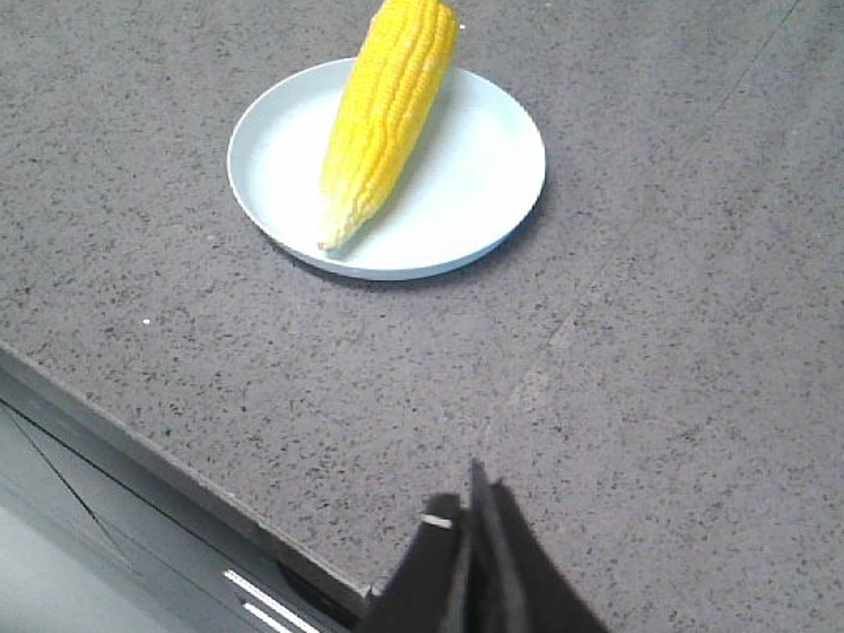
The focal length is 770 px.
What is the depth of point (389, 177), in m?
0.430
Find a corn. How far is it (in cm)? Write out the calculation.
Position in the image: (407, 52)
Endpoints: (339, 105), (417, 137)
Apparent span = √((417 - 339)² + (137 - 105)²) = 84 px
Physical span ≈ 4.7 cm
Distance from the camera = focal length × physical span / apparent span = 770 × 4.7 / 84 = 43.1 cm
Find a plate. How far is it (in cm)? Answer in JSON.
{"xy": [473, 175], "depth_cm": 47.1}
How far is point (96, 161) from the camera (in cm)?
46.4
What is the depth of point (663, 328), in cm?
41.3
